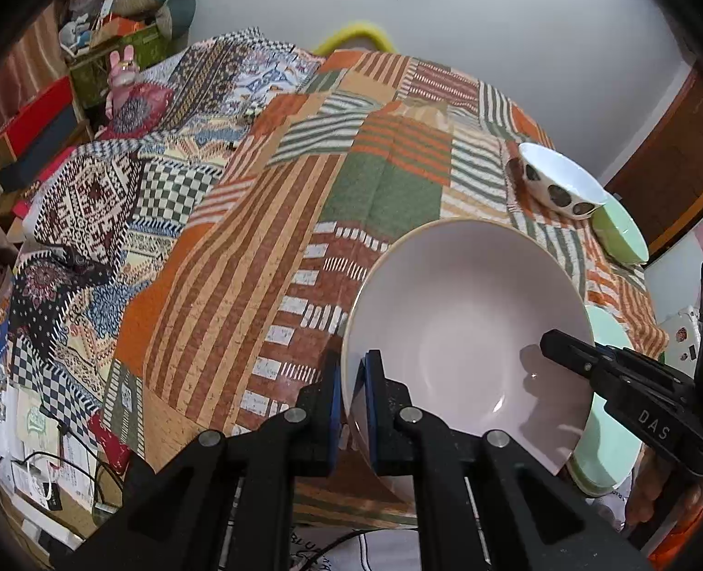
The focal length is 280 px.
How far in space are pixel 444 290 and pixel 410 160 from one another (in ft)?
0.63

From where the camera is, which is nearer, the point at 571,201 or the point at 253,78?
the point at 571,201

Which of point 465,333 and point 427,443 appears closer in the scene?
point 427,443

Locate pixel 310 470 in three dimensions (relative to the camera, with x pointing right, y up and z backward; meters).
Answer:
(-0.011, -0.050, -0.064)

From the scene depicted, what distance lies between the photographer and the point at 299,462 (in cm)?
6.3

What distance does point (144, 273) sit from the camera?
333mm

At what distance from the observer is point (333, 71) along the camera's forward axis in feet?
1.67

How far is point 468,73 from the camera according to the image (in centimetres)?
110.3

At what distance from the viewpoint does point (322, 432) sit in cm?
7.3

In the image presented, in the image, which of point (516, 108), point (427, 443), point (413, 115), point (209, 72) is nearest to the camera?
point (427, 443)

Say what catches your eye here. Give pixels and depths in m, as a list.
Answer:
- patchwork tablecloth (273, 249): 0.230 m
- empty pink bowl (465, 323): 0.161 m

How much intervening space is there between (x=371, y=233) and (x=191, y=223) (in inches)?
9.00

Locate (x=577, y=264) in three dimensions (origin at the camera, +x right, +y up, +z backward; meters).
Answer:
(0.247, 0.023, -0.234)

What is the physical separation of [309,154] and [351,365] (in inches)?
10.20

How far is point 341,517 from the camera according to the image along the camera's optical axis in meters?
0.14

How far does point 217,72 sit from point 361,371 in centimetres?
79.6

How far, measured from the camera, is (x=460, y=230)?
14.4cm

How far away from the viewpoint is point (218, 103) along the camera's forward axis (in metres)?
0.52
